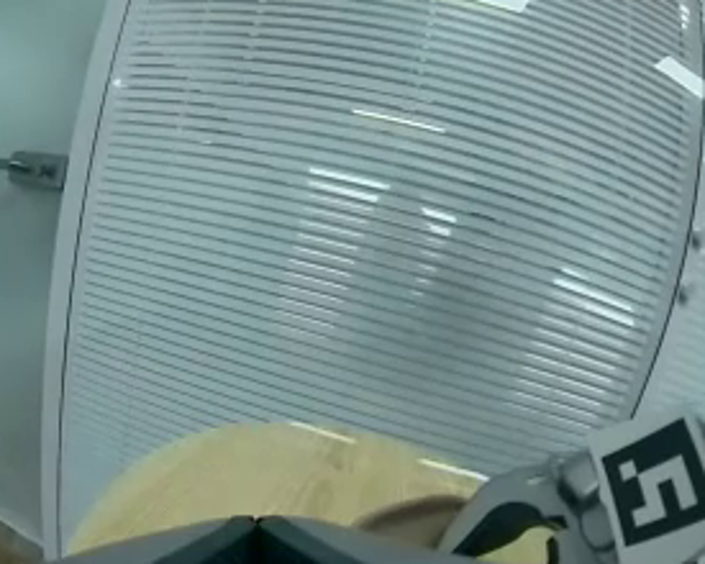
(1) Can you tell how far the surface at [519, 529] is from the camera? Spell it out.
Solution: Two hundred fifty-five millimetres
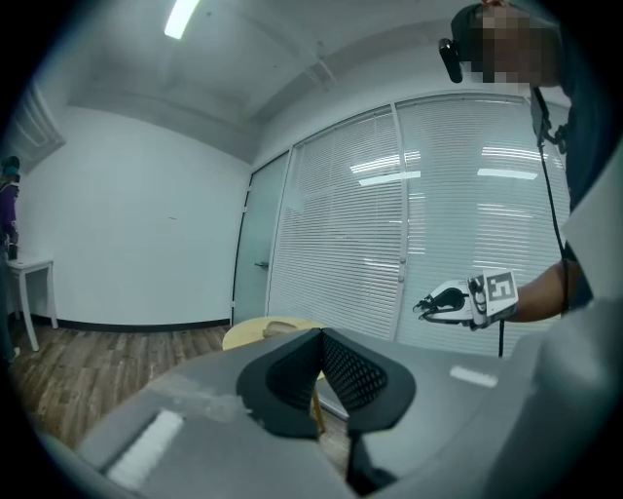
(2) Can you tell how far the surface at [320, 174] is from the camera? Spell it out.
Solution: One thousand one hundred thirty-seven millimetres
